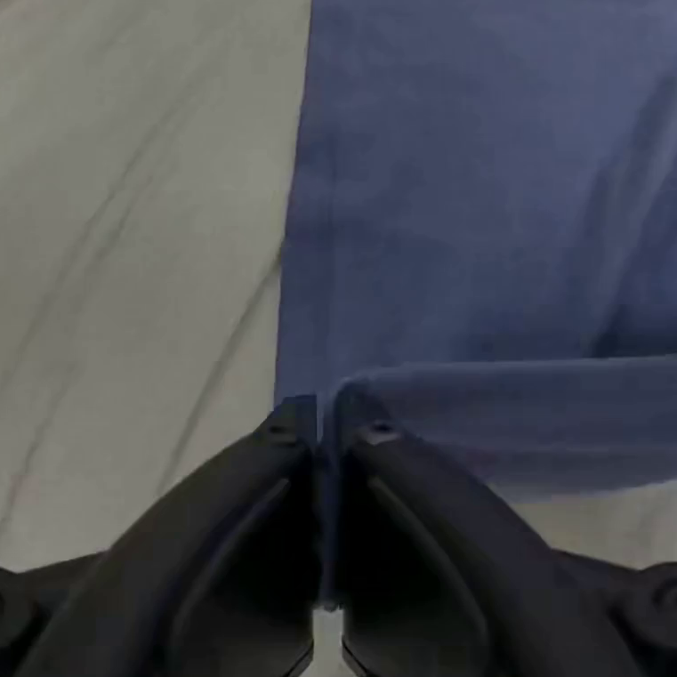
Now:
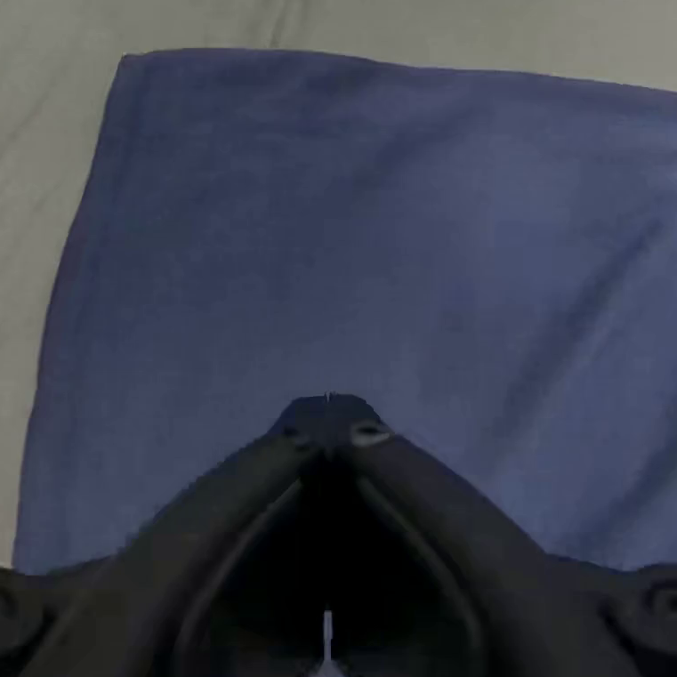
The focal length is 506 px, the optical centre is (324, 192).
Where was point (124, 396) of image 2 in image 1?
[355, 144]
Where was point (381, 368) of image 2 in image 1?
[535, 139]
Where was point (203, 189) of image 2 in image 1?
[396, 36]
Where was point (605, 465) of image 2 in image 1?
out of view
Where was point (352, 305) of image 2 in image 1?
[511, 103]
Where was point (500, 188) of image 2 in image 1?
[599, 54]
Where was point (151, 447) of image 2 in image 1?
[379, 175]
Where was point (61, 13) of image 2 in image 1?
out of view
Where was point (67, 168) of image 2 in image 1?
[289, 21]
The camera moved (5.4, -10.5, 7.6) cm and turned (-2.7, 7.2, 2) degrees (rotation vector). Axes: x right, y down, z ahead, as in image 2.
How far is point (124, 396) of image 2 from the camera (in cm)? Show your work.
Match in image 1: (355, 144)
Lens distortion: too large to triangulate
Depth ≈ 16.0 cm
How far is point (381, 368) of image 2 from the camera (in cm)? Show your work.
Match in image 1: (535, 139)
Lens distortion: too large to triangulate
Depth ≈ 17.5 cm
